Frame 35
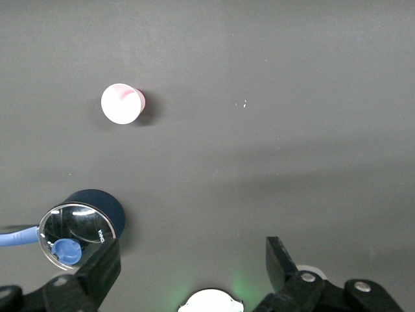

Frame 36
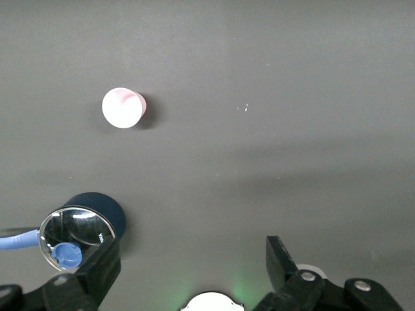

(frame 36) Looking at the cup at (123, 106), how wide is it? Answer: Approx. 8.3 cm.
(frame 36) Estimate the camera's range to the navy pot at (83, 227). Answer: Approx. 56.8 cm.
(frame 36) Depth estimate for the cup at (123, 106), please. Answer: Approx. 49.8 cm.
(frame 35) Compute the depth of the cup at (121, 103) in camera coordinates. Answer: Approx. 49.8 cm.
